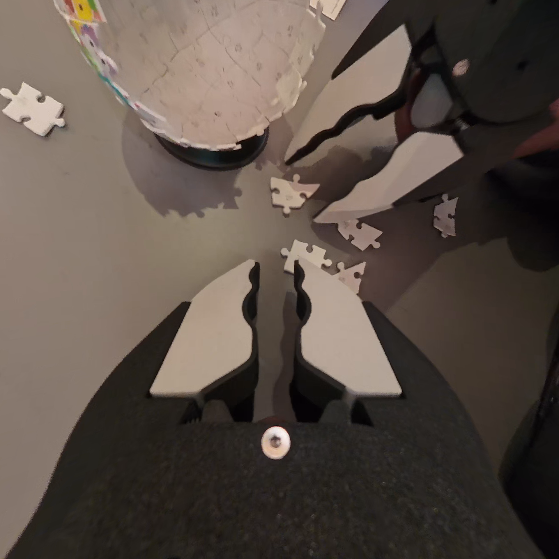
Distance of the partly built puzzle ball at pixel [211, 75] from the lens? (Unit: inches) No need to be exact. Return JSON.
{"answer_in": 7}
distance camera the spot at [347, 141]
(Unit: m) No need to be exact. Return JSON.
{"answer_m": 0.22}
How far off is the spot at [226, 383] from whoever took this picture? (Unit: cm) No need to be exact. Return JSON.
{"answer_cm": 7}
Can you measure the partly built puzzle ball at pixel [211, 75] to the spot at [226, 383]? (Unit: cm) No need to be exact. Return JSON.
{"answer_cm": 21}
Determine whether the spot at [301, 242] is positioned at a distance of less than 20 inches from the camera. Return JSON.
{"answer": true}
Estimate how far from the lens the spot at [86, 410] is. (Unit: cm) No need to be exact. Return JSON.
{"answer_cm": 6}
